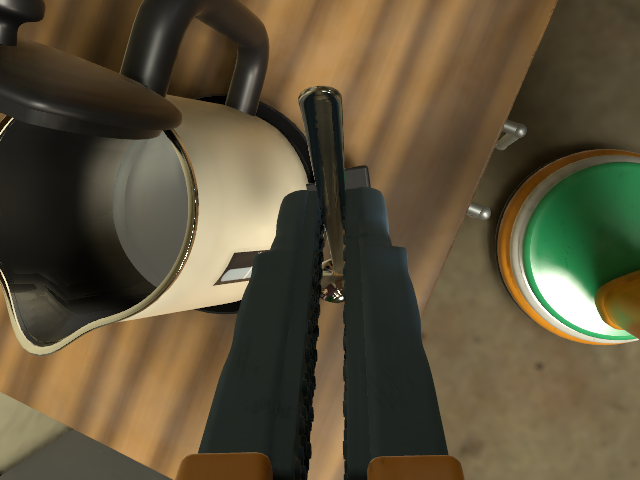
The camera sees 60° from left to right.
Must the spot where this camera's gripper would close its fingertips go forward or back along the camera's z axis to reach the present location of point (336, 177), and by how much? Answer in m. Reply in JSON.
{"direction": "back", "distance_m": 0.021}

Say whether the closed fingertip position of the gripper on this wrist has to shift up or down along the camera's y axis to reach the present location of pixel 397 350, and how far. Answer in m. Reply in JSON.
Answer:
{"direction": "down", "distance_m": 0.027}

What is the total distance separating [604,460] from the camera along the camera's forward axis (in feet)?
4.278

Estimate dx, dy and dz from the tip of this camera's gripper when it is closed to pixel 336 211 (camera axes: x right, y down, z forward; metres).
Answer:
(0.000, 0.000, -0.008)

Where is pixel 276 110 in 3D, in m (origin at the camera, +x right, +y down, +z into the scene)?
(-0.035, -0.103, 0.445)

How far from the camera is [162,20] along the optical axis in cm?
26.5

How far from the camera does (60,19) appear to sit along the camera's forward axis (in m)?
0.498

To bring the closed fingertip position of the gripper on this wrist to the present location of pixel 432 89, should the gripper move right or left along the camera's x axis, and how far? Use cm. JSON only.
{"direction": "right", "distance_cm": 8.5}

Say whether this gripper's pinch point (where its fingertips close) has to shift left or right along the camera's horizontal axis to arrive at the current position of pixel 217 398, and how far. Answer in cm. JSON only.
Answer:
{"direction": "left", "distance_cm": 2.1}

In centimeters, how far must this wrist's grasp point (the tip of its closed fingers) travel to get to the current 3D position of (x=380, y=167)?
29.5

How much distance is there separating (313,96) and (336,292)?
0.440 feet

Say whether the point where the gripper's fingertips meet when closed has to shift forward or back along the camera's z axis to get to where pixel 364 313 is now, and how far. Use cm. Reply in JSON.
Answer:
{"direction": "back", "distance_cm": 6.2}

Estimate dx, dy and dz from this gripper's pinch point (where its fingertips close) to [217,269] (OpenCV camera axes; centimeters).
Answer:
(-6.1, 2.4, 13.8)

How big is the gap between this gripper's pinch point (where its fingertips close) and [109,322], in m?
0.157

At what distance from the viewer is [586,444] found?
1.309 m

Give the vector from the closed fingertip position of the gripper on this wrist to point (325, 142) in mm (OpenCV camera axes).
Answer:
(-3, -16, -33)

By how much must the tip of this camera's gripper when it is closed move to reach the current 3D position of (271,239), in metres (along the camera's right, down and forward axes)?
(-0.036, 0.007, 0.195)

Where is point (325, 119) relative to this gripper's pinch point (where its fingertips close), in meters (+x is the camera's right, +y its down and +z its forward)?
(-0.003, -0.020, -0.041)
